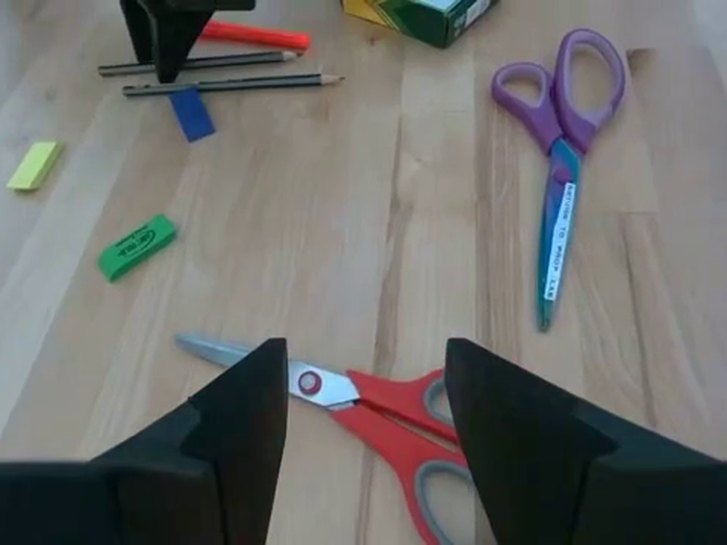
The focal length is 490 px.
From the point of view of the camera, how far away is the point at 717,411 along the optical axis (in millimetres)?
211

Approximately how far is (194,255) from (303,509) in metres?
0.153

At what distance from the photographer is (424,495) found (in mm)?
200

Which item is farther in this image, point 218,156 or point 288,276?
point 218,156

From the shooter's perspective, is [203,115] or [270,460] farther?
[203,115]

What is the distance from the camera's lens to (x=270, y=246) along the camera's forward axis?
0.914ft

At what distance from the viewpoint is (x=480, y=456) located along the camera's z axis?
0.090m

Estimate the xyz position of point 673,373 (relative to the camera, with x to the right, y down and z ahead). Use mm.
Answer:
(133, 44, 221)

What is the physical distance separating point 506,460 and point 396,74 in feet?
1.022

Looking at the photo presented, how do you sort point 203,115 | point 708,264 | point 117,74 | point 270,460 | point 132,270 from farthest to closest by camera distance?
point 117,74 > point 203,115 > point 132,270 > point 708,264 > point 270,460

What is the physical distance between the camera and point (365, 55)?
1.176 ft

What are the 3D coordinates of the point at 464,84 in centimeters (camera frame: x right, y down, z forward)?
(6.6, -12.5, 33.1)

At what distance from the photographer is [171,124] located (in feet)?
1.128

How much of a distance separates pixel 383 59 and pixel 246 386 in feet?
1.064

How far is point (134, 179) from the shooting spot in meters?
0.320

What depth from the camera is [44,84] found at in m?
0.391

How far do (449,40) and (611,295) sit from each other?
0.210 m

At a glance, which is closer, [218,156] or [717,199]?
[717,199]

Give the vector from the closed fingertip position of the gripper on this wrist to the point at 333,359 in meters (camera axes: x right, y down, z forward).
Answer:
(-0.016, 0.023, 0.129)

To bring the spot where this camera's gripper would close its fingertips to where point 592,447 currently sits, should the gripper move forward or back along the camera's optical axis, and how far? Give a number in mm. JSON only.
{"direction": "back", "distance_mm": 47}

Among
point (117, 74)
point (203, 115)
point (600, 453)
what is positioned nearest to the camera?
point (600, 453)

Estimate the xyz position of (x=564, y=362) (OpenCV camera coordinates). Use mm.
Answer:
(90, 41, 228)

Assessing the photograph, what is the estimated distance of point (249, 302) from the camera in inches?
10.26

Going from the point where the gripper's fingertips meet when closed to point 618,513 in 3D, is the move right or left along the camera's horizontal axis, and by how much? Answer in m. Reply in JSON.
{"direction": "right", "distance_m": 0.027}

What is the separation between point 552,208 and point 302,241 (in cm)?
13.5

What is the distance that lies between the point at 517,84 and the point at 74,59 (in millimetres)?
363

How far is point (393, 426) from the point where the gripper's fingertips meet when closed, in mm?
111
